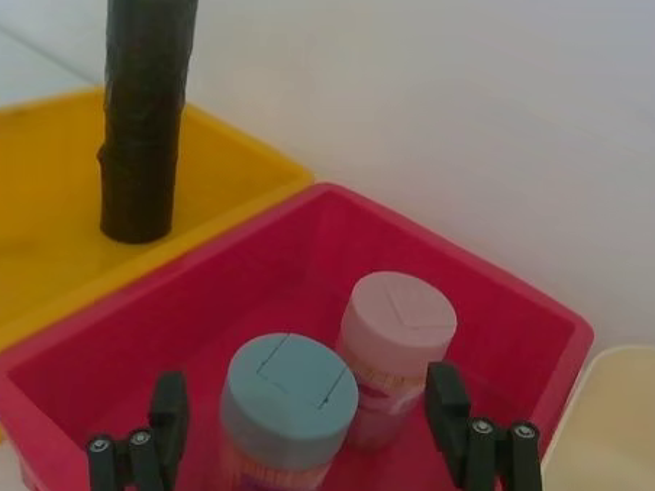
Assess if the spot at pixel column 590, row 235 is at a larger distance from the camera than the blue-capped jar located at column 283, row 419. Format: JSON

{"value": true}

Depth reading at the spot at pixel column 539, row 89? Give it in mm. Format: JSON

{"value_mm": 359}

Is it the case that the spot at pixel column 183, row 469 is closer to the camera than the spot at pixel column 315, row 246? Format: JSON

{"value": true}

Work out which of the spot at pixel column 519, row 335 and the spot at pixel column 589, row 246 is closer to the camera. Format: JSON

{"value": "spot at pixel column 519, row 335"}

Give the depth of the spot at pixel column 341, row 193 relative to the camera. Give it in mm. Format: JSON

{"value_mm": 365}

